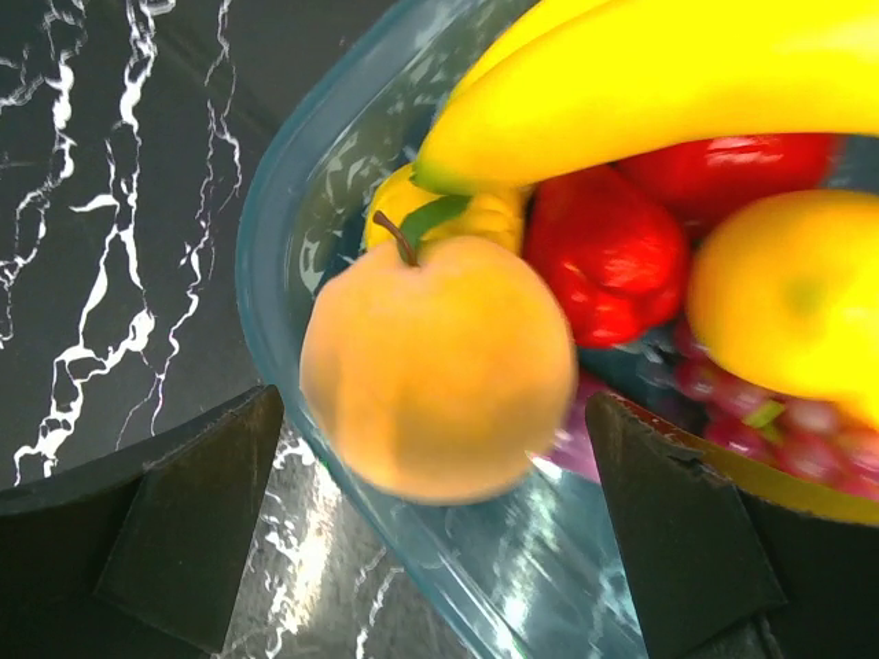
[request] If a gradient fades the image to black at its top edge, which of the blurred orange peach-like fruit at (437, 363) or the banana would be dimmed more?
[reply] The banana
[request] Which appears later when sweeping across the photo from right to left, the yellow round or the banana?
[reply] The banana
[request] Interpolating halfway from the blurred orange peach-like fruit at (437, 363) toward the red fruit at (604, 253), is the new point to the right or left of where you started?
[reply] Right
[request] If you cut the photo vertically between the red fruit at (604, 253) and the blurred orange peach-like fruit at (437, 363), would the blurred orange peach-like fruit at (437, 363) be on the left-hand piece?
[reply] Yes
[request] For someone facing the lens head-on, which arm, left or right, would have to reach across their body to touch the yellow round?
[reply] Right
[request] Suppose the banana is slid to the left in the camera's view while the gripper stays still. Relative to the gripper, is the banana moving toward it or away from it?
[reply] Toward it
